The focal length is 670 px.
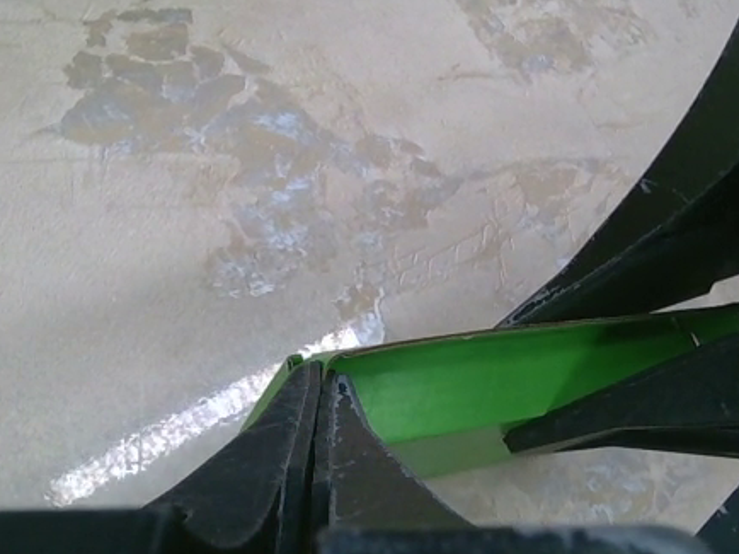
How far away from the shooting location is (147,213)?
25.1 centimetres

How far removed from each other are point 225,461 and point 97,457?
13.7cm

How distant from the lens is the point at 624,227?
161 mm

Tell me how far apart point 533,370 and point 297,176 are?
146 millimetres

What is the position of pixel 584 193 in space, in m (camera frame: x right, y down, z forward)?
(0.110, -0.043, 0.341)

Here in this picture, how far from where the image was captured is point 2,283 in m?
0.22

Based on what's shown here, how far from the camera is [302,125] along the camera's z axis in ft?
0.97

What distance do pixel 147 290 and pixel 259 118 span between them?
9.6cm

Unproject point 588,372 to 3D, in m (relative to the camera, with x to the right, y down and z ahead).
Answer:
(0.059, 0.026, 0.181)

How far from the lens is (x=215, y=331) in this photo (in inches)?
9.45

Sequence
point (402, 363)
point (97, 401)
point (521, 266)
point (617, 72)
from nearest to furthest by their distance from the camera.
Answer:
point (402, 363) → point (97, 401) → point (521, 266) → point (617, 72)

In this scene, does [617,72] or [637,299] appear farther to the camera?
[617,72]

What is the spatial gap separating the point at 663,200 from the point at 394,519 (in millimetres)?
110

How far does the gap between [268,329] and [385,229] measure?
7.2cm

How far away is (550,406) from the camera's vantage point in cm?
17.8

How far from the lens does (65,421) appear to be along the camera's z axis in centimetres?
20.9

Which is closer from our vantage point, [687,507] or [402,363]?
[402,363]

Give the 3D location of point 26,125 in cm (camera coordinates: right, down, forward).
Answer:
(-13.1, -5.8, 24.9)

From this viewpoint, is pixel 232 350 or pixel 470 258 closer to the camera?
pixel 232 350

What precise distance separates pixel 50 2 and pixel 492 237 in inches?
8.59

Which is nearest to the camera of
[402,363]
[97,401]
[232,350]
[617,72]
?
[402,363]

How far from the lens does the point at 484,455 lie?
210mm

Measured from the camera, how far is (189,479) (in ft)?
0.29
